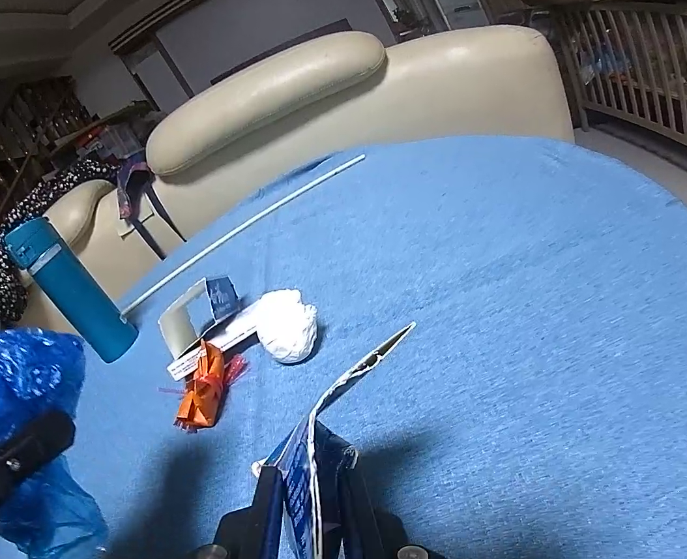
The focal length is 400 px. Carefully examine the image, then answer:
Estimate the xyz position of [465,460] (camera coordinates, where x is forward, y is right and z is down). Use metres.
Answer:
(0.180, 0.063, 0.087)

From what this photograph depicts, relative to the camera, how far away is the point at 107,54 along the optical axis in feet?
12.022

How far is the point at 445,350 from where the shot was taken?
25.0 cm

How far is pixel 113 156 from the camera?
283.3 centimetres

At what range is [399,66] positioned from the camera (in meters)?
0.704

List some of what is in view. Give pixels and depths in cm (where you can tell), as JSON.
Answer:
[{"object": "flattened blue carton", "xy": [305, 485], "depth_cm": 9.0}, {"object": "open small box", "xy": [201, 310]}, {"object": "orange wrapper", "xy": [204, 391], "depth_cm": 27.7}, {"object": "white paper wad", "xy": [290, 325], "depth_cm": 28.7}]

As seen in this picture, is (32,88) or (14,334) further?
(32,88)

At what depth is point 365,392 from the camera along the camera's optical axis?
24.6 centimetres

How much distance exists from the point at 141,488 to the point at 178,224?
68.2cm

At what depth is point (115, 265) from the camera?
85.5 centimetres

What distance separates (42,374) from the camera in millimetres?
132

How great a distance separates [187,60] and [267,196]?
4.307 metres

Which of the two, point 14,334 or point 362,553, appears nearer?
point 362,553

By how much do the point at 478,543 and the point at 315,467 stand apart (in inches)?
4.12

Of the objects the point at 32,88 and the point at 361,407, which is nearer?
the point at 361,407

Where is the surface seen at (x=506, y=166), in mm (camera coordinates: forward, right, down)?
(464, 203, -149)

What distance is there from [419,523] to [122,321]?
46.1 centimetres

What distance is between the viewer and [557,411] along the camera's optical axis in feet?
0.593
